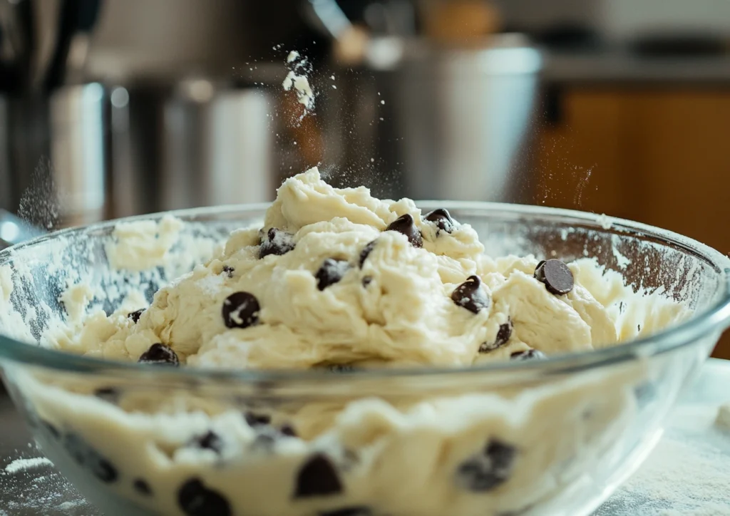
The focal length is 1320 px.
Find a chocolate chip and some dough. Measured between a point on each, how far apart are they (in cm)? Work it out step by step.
Chocolate chip: pixel (487, 467), depth: about 32.4 cm
Dough: pixel (353, 304), depth: about 37.2 cm
Difference in the image plane: about 5.1 cm
Depth difference = 37.2 - 32.4 = 4.8 cm
Total distance = sqrt(difference in the image plane^2 + depth difference^2) = sqrt(5.1^2 + 4.8^2) = 7.0 cm
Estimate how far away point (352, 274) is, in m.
0.379
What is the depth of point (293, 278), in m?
0.371
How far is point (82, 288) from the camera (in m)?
0.445
